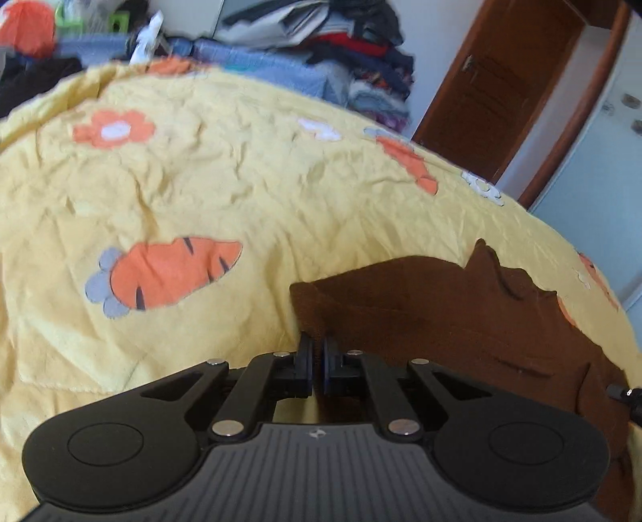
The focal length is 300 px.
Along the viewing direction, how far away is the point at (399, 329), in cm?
Approx. 17.5 centimetres
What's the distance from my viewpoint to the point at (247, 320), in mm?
Approx. 152 millimetres
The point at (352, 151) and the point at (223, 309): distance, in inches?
Approx. 11.0 inches
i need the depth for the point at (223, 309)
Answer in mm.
Approx. 151 millimetres
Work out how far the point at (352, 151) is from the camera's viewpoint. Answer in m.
Approx. 0.353 metres
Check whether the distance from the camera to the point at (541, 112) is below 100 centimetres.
No
